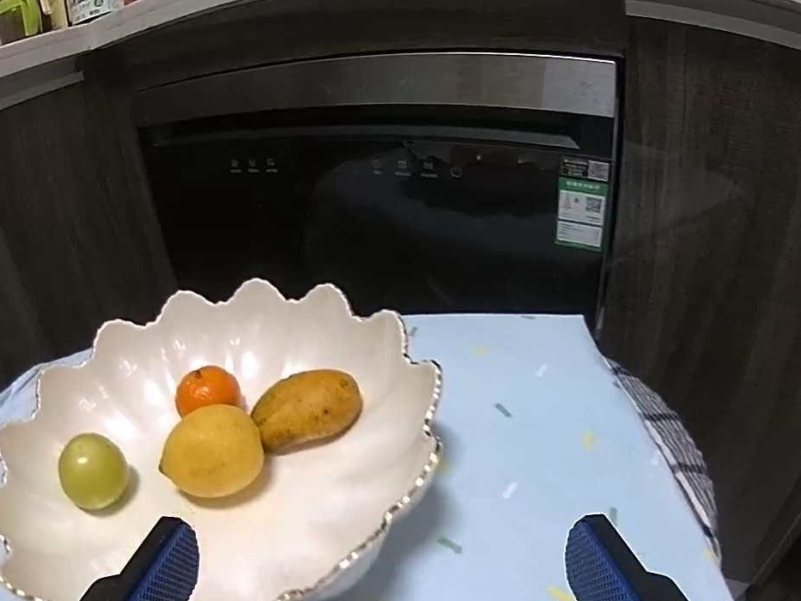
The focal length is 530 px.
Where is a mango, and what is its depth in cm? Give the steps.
Pixel: (307, 420)
Edge pixels: (298, 373), (316, 442)
Span in the image = √((316 - 298)² + (442 - 373)²) = 71 px
Real span ≈ 4.6 cm
Distance = focal length × real span / span in the image = 530 × 4.6 / 71 = 34.3 cm
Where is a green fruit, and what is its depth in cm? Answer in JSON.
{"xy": [93, 471], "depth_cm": 28.6}
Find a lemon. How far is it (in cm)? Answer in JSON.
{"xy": [211, 452], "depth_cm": 28.1}
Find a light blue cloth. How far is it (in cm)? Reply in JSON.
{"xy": [546, 437], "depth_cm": 33.3}
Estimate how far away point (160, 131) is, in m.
0.59
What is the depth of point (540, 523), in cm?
28.1
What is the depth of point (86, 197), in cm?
60.9
